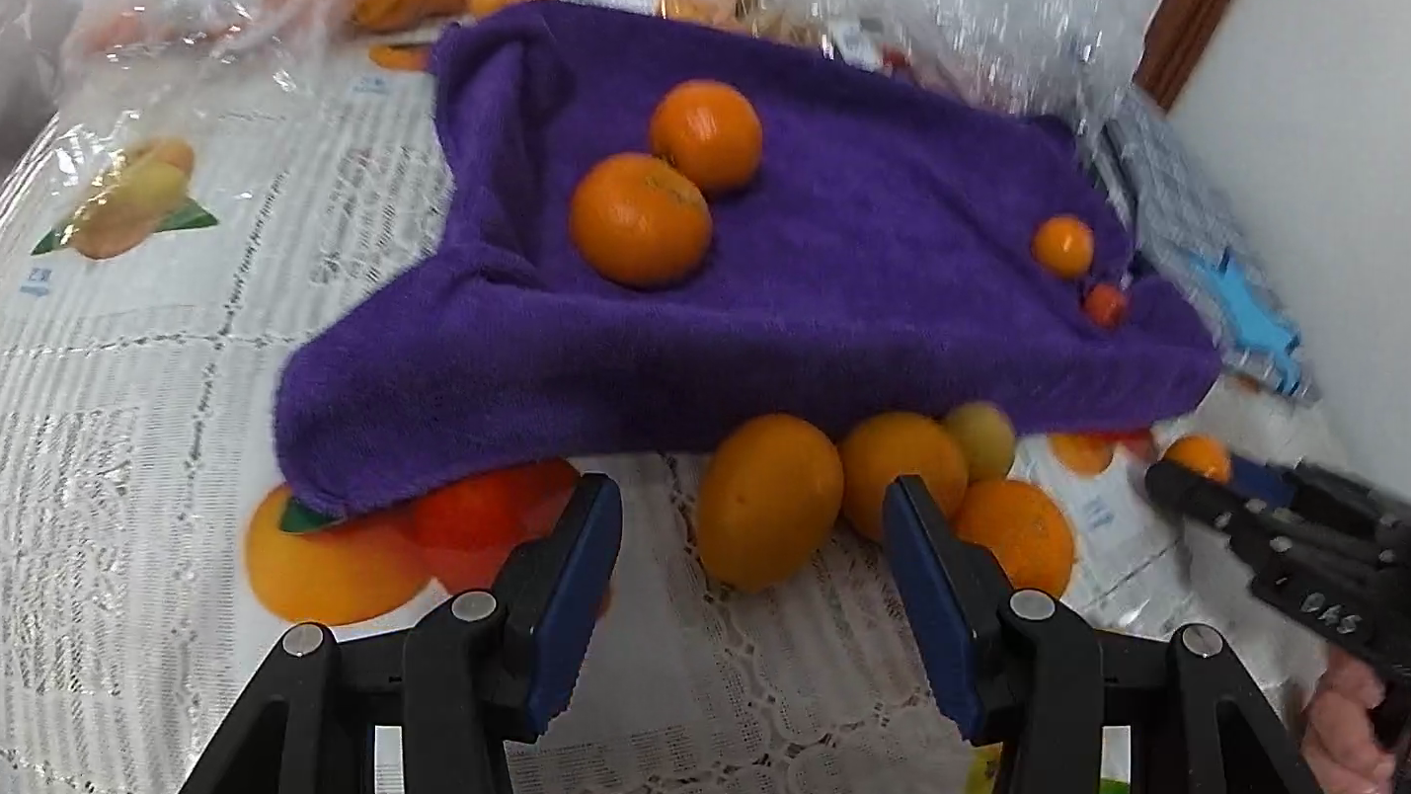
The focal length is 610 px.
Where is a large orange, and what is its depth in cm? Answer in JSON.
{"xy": [639, 220], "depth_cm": 16.3}
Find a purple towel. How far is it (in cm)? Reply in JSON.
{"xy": [869, 277], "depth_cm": 22.5}
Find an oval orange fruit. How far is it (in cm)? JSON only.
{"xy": [704, 130], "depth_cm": 19.8}
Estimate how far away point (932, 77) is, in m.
0.36
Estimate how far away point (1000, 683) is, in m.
0.06
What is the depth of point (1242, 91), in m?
0.50
